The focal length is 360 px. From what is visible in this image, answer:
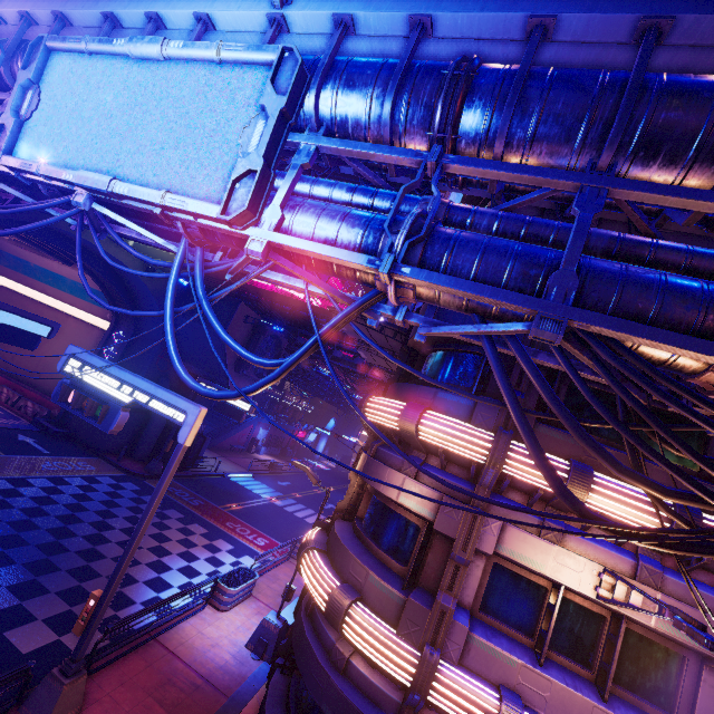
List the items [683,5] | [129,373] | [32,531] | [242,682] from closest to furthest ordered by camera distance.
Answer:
[683,5]
[129,373]
[242,682]
[32,531]

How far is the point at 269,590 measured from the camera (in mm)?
16422

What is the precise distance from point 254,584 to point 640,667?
1348 cm

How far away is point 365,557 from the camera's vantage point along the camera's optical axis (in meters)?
9.05

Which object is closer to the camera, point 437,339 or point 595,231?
point 595,231

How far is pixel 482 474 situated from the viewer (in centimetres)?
804

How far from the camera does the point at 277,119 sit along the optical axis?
5734 mm

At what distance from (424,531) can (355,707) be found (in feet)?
12.4

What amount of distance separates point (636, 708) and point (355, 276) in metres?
9.97

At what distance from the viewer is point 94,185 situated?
6.80 meters

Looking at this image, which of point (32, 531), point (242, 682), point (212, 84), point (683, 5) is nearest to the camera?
point (683, 5)

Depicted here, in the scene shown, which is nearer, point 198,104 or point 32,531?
point 198,104

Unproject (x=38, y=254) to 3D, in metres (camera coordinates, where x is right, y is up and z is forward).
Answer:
(-23.02, 7.38, 25.80)

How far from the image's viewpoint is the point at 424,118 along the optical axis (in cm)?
614

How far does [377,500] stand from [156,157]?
9.77m

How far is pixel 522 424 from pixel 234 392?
16.6 ft

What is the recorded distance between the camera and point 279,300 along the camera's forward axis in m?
42.5

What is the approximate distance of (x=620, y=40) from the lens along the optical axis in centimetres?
537

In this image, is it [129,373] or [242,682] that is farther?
[242,682]

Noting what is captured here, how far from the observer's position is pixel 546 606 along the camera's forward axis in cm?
775

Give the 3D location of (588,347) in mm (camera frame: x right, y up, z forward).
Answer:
(3457, 142, 5332)

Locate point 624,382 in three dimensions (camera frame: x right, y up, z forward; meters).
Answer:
(4.22, -0.40, 5.64)

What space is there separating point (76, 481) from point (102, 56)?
20.2 metres
